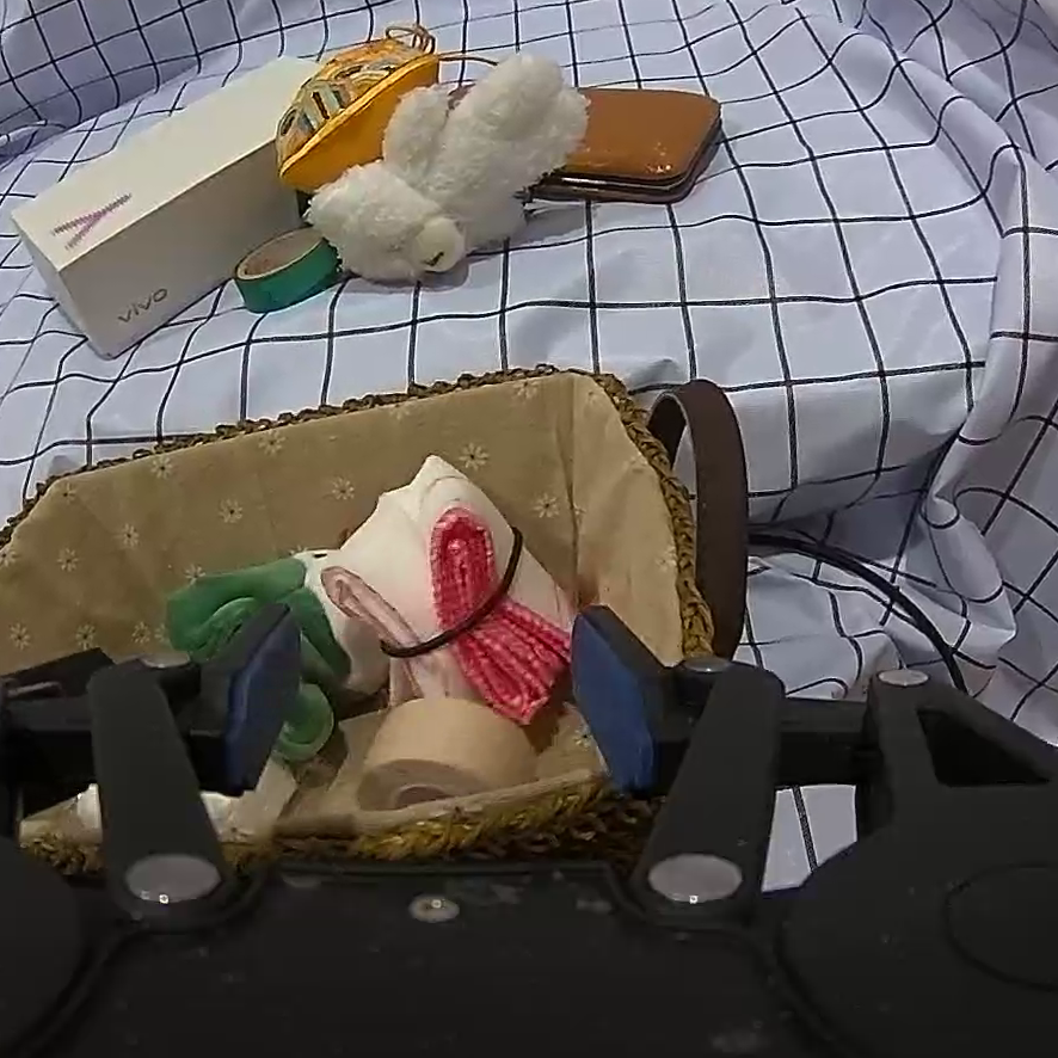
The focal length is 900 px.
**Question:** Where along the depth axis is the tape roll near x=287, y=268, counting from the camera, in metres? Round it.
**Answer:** 0.36 metres

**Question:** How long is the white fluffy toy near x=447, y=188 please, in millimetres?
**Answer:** 111 millimetres

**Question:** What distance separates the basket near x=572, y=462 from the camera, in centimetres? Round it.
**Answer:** 30 centimetres

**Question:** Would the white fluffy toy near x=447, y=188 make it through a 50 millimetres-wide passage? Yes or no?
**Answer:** no

